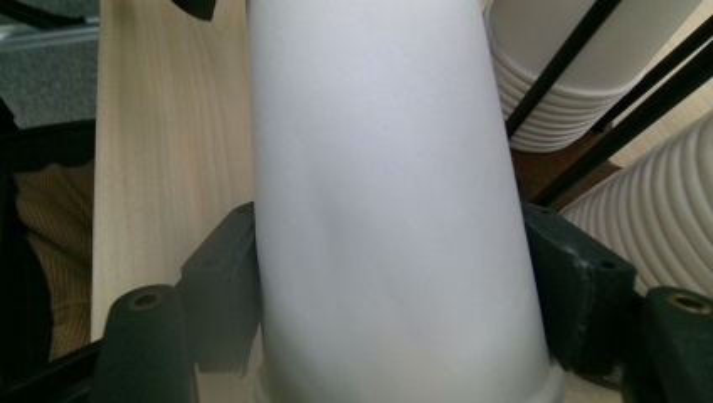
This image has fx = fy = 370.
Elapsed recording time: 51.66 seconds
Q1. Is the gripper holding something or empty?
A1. Holding something

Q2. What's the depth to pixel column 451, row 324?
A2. 0.053 m.

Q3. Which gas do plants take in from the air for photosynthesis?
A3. Carbon dioxide

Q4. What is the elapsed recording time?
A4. 51.66 seconds

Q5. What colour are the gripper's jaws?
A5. The gripper's jaws are a dark, blackish colour.

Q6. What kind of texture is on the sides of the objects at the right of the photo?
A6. Ridged

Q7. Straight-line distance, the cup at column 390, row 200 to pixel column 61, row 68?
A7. 1.288 m.

